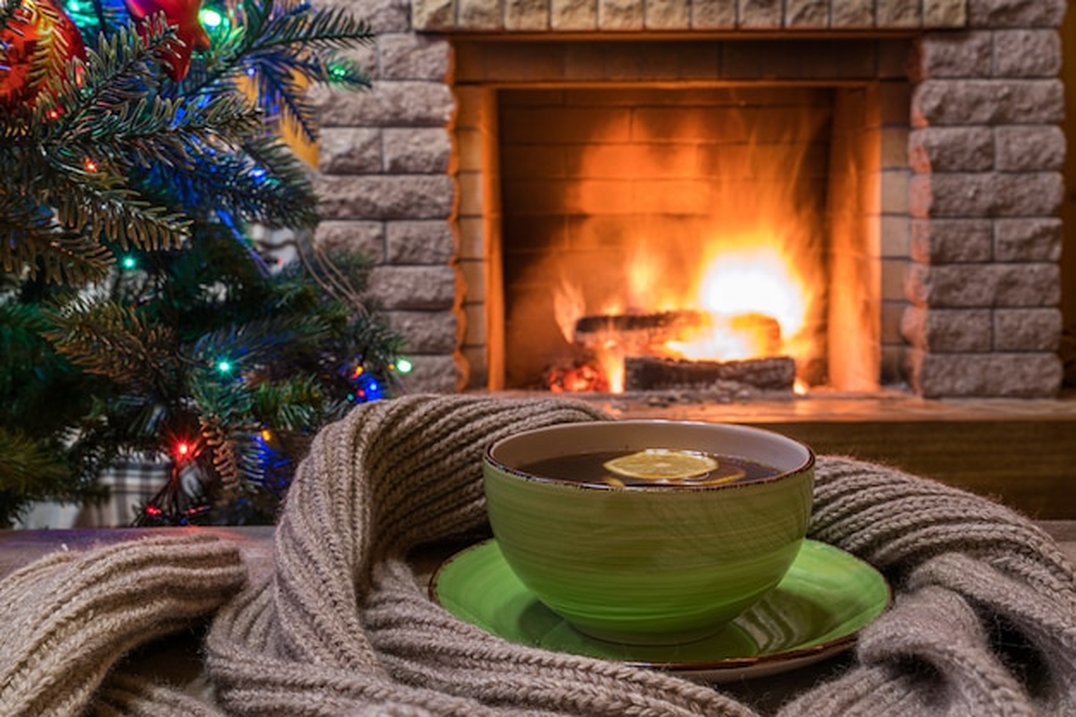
[request] What's your best estimate of how long the green ceramic bowl is?
A. 0.113 meters B. 0.061 meters
[reply] A
[request] What's your best estimate of how long the lemon slice at (662, 465) is?
A. 0.043 meters B. 0.017 meters C. 0.027 meters D. 0.070 meters
[reply] A
[request] What's your best estimate of how long the green saucer is?
A. 0.169 meters B. 0.277 meters C. 0.456 meters
[reply] A
[request] How far is the green ceramic bowl at (648, 528) away from the lemon slice at (662, 465)?
A. 0.073 meters B. 0.048 meters
[reply] B
